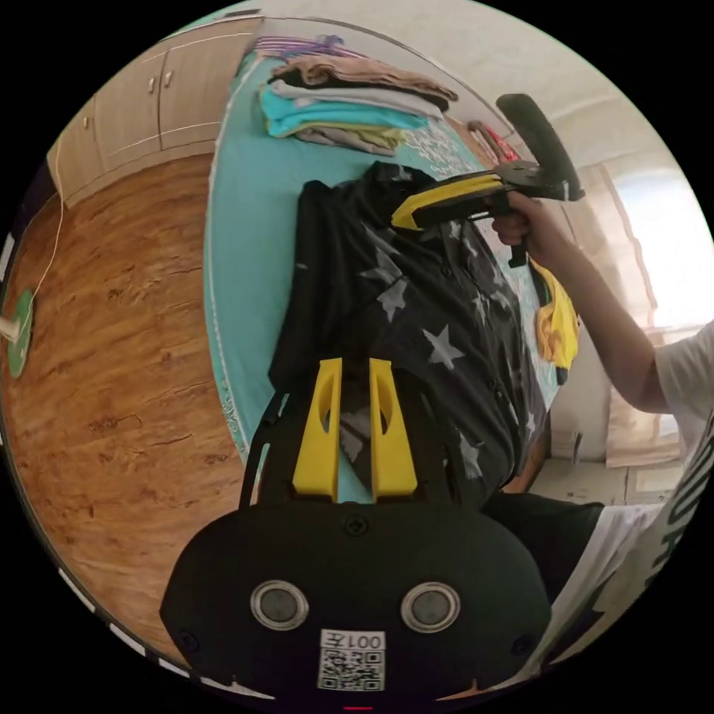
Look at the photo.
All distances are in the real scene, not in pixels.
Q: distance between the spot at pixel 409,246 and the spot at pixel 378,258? Approximately 6.6 cm.
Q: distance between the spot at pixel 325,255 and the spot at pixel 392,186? Approximately 21.5 cm.
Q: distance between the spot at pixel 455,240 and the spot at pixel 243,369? Approximately 46.2 cm.
